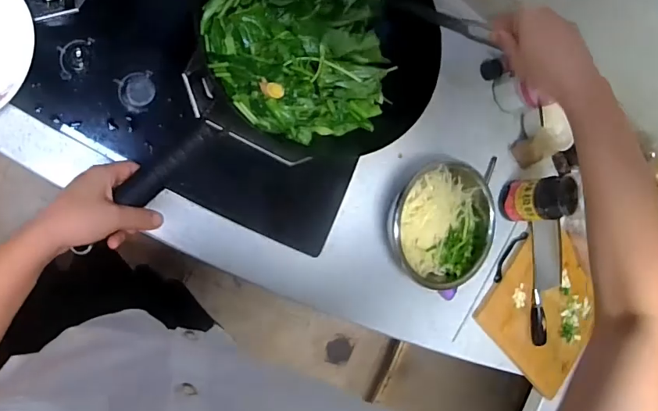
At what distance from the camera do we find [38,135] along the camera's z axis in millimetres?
529

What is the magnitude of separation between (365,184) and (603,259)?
436 millimetres

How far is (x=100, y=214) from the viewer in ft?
1.242

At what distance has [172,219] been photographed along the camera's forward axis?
649mm

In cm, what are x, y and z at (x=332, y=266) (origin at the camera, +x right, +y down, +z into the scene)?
(0.6, 9.2, 71.3)

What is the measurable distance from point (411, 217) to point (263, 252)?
22.2cm

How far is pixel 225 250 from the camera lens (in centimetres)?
66.3

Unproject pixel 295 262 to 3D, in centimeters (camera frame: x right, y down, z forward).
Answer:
(-4.7, 8.3, 69.4)

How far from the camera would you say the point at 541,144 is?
33.63 inches

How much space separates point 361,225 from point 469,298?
0.272m

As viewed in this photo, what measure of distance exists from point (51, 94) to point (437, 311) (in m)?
0.693

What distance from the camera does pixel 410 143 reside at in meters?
0.785

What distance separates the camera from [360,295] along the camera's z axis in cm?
74.3

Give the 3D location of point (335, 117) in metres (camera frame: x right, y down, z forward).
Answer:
(0.008, -0.108, 0.584)

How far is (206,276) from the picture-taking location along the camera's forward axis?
1346 mm

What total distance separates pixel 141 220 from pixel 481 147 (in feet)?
2.128

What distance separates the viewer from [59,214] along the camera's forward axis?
0.361 m

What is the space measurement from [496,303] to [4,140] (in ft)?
2.806
